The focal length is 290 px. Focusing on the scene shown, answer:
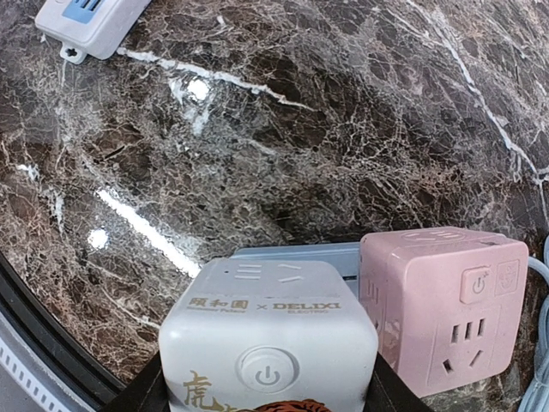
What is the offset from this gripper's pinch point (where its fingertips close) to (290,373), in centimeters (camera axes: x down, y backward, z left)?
(-1.2, 3.1, -0.5)

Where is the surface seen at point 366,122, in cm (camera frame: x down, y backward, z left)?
(-5.1, -16.7, -6.1)

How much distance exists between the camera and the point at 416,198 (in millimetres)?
168

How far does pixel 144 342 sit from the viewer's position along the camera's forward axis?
0.182 m

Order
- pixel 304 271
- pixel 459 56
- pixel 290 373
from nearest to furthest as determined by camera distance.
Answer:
1. pixel 290 373
2. pixel 304 271
3. pixel 459 56

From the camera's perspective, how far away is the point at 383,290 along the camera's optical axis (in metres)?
0.106

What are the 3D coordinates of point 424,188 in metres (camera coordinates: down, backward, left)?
(-0.012, -0.167, -0.099)

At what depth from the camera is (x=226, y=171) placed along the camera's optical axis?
6.80 inches

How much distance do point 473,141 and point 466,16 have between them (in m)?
0.103

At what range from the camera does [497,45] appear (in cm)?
15.7

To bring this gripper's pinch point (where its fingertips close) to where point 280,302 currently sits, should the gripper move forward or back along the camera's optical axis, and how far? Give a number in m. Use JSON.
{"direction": "back", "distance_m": 0.020}

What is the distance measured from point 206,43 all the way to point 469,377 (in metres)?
0.229

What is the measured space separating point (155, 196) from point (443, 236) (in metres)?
0.161

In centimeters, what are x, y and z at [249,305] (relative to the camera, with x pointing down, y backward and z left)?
(2.5, -7.1, 0.4)

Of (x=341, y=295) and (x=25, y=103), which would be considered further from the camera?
(x=25, y=103)

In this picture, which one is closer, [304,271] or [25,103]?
[304,271]

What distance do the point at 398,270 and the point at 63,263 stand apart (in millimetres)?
217

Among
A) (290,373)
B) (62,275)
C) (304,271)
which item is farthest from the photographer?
(62,275)

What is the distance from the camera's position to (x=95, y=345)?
0.184 meters

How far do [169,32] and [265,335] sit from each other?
0.638 feet

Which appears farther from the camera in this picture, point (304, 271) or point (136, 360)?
point (304, 271)

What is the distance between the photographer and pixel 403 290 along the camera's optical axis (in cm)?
8.6

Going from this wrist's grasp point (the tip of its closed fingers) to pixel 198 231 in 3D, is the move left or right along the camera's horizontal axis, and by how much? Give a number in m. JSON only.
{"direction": "left", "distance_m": 0.042}

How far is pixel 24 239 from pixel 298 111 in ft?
0.764

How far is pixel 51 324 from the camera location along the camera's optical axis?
0.186 m

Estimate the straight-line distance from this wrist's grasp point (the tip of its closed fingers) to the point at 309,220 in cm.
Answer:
9.3

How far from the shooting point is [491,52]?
0.519 ft
